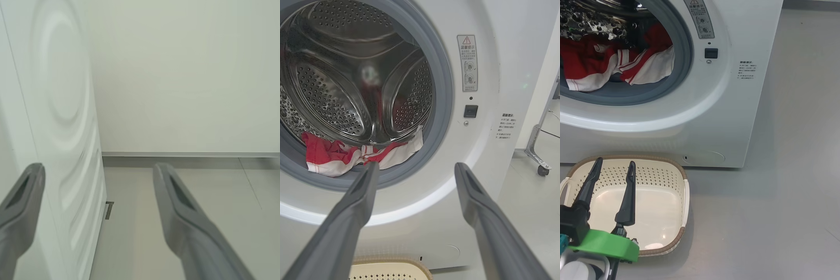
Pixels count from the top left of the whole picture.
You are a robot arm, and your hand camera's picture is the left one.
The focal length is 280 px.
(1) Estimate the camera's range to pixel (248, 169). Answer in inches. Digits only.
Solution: 40.4
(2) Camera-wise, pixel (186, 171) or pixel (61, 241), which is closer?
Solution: pixel (61, 241)
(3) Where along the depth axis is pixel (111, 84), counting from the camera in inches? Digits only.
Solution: 34.4
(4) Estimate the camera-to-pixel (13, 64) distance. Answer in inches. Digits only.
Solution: 11.4
